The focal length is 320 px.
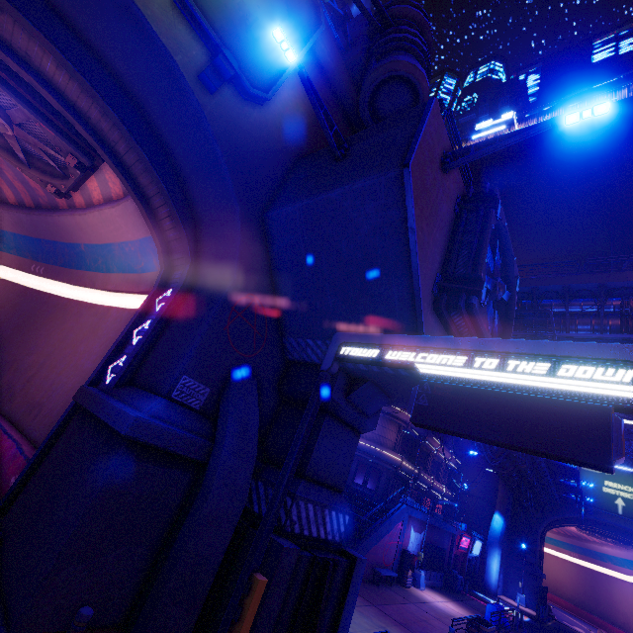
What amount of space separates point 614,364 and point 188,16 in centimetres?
1143

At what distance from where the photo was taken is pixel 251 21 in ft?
29.9

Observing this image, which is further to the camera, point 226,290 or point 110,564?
point 226,290

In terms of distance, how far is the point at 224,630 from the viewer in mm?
5148

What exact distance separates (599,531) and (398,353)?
184 ft

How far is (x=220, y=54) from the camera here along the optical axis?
8.19 m

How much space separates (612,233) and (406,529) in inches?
2537

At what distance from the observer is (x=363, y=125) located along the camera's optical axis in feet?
45.9

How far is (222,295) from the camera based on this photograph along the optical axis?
9.30 metres

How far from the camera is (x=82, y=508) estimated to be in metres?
6.39

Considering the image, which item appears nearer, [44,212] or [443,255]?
[443,255]

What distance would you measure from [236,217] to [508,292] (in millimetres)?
9105

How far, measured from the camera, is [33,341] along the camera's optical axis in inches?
677

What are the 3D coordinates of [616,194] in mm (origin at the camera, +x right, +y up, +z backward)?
(52757, 21468, -55625)

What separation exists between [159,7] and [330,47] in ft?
22.4

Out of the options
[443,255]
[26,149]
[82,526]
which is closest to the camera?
[82,526]

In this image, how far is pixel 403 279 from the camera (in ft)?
24.8

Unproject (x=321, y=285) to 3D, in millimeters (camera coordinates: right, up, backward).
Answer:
(159, 908, -9227)

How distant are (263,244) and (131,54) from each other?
236 inches

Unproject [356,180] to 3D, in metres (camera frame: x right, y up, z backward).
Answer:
(1.00, 3.41, -7.93)

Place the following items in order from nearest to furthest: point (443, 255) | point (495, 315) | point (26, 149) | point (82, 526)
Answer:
point (82, 526) < point (443, 255) < point (495, 315) < point (26, 149)

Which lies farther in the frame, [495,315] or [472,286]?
[495,315]

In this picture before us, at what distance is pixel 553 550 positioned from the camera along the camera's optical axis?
62719 millimetres
